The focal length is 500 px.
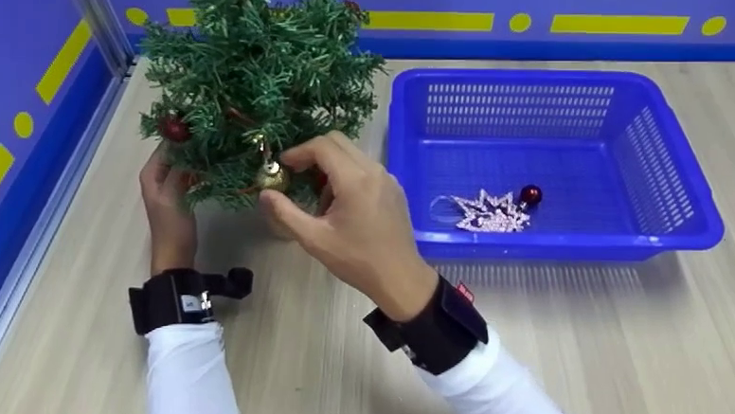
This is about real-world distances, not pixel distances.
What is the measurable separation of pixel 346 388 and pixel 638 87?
52.5 cm

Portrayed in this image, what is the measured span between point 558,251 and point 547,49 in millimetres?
398

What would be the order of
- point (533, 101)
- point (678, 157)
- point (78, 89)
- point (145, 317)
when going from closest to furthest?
point (145, 317) → point (678, 157) → point (533, 101) → point (78, 89)

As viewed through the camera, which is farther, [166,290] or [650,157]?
[650,157]

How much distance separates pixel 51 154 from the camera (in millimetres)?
739

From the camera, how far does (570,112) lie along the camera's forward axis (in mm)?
687

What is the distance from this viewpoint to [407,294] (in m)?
0.378

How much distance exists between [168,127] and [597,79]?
21.21 inches

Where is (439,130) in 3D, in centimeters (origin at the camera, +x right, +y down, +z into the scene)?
(10.4, -10.9, 70.6)

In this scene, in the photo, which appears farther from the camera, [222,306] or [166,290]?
[222,306]

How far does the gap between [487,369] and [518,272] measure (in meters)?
0.236

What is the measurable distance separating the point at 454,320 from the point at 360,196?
0.115 metres

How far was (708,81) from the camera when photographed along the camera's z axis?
790 mm

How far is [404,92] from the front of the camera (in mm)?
650

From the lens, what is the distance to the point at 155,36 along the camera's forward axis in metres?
0.432

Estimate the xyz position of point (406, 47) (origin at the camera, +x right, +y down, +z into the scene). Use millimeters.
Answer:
(66, -270, 830)

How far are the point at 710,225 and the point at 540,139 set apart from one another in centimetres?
25.5

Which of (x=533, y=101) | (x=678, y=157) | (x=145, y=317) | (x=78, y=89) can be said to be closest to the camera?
(x=145, y=317)

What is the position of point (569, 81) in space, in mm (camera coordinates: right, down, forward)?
(273, -171, 659)

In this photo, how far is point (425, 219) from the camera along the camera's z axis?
64.3cm

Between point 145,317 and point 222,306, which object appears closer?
point 145,317

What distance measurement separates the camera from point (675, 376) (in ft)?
1.755

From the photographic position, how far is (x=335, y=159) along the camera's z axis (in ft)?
1.226
